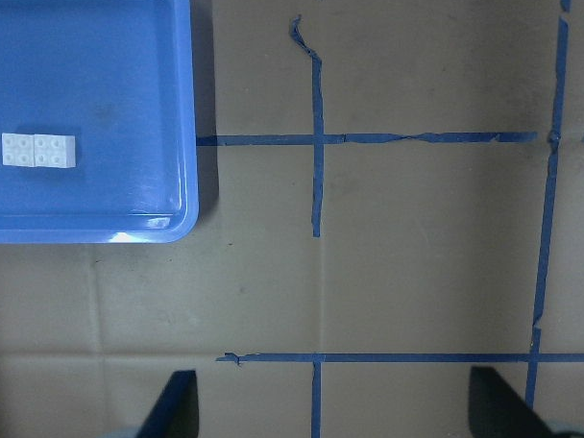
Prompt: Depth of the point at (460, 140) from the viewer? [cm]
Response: 44.7

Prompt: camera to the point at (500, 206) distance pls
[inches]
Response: 18.0

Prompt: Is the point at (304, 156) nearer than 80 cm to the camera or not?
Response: yes

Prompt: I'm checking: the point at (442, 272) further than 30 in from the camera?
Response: no

